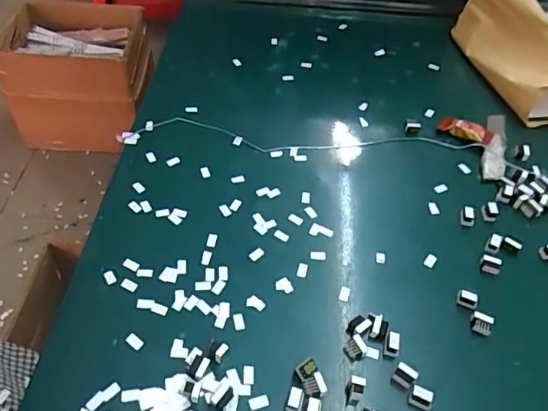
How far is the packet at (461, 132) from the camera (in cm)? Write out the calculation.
Edges: (438, 122), (492, 137)
Physical size ≈ 5.4 cm
Apparent size = √((492 − 438)² + (137 − 122)²) = 56 px
Focal length ≈ 490 px
Distance from the camera = focal length × physical size ÷ apparent size = 490 × 5.4 ÷ 56 = 47.2 cm
